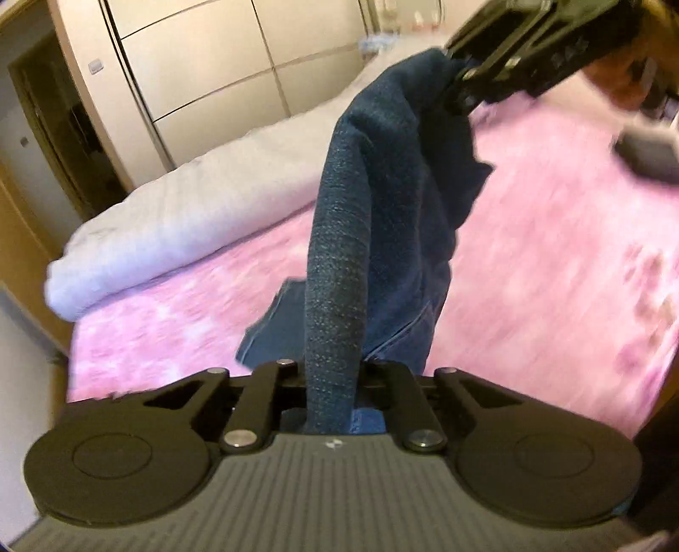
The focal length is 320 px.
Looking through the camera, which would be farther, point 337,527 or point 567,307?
point 567,307

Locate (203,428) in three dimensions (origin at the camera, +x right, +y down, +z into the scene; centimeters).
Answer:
(-3.5, 3.7, 6.9)

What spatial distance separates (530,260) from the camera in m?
0.429

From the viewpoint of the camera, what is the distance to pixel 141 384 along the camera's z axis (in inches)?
16.19

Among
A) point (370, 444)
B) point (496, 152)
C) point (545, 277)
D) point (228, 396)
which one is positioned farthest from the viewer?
point (496, 152)

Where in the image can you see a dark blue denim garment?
(382, 191)

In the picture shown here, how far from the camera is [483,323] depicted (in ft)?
1.220

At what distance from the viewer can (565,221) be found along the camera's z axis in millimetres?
470

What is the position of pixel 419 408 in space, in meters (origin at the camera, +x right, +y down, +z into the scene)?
(0.020, 0.031, 0.073)

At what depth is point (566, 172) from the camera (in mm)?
589

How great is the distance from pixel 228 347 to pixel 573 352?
465 mm

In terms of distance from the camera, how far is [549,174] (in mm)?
593

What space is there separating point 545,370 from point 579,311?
116 mm

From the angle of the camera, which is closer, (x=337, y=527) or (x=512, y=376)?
(x=337, y=527)

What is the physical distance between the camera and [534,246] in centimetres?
44.6

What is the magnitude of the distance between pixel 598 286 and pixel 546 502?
0.473 meters

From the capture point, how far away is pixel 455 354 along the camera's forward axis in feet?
1.147

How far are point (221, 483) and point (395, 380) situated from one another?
56 mm
